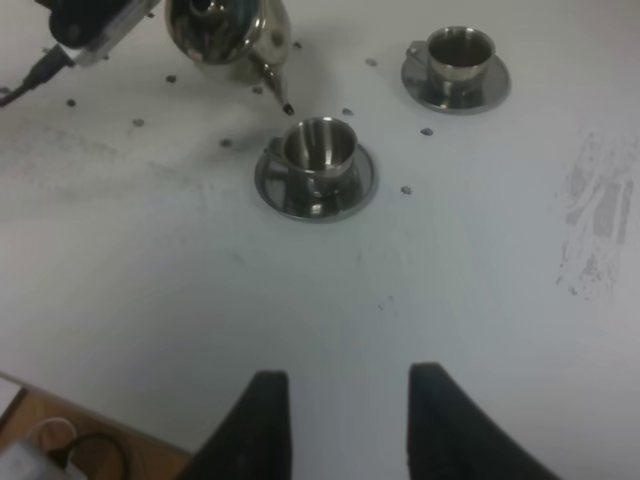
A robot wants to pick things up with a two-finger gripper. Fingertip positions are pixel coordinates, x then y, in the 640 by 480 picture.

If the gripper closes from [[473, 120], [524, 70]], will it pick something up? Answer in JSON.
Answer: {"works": false, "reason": "slips"}

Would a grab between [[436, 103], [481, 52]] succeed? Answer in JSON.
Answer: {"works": true}

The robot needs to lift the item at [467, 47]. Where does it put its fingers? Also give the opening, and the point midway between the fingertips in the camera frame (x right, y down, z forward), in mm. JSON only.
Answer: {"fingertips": [[403, 80], [505, 75]], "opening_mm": 89, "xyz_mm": [120, -145, 531]}

